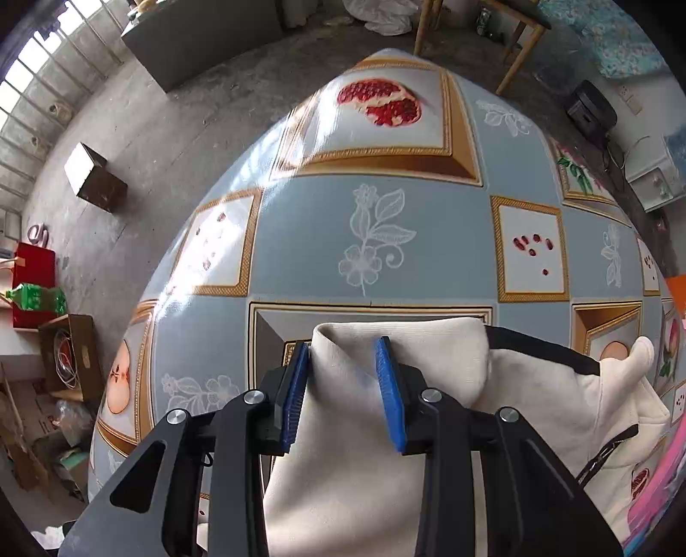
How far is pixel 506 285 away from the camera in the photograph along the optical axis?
13.9 centimetres

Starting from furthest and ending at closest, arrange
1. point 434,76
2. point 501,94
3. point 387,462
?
1. point 501,94
2. point 434,76
3. point 387,462

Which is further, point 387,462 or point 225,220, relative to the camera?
point 225,220

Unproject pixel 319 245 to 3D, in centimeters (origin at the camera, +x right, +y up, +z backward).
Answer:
(-1.1, 2.1, -14.4)

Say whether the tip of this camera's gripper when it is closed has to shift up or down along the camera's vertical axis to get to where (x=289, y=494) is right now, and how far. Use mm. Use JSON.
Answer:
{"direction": "down", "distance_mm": 79}

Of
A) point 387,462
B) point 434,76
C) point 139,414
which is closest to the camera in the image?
point 387,462

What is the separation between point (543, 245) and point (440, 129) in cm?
10.8

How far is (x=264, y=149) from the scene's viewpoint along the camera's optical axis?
16.9 cm

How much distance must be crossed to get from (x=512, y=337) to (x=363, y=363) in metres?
0.09

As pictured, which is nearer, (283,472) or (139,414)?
(283,472)

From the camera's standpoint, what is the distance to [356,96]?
16.1 cm

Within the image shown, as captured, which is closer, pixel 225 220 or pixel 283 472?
pixel 283 472

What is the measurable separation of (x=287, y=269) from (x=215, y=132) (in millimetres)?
813

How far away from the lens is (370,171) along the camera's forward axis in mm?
148

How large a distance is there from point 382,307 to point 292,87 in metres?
0.88

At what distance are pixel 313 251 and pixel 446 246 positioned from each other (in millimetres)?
76

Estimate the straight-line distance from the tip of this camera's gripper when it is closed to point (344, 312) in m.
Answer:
0.02

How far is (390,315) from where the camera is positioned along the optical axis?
13.9 cm

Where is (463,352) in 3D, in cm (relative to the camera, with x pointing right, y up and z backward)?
(6.1, -3.4, -11.6)

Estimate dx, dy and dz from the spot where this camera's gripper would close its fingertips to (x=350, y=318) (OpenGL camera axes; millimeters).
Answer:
(4, 18, -10)

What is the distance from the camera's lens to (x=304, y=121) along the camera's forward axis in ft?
0.54

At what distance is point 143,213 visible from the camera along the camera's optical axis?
26.08 inches

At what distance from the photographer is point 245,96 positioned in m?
0.69

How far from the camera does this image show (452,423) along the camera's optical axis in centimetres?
6.4

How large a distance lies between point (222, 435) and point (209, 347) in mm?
91

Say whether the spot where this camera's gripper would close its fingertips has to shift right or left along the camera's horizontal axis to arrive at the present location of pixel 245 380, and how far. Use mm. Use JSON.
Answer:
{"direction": "left", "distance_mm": 55}

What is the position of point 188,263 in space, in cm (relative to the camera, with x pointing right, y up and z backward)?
(-10.1, 1.3, -15.6)
